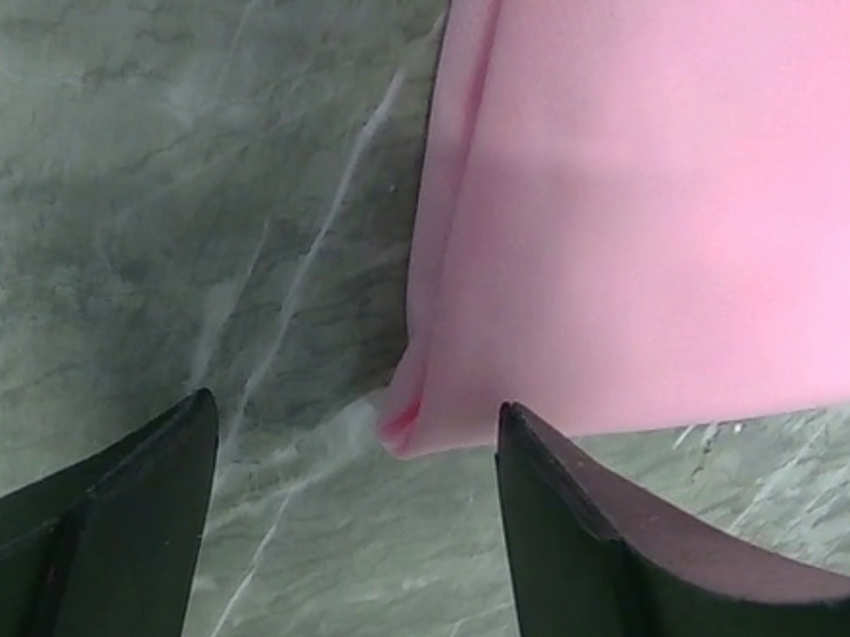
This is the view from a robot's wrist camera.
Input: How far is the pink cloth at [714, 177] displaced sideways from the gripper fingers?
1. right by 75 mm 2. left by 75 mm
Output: 1.
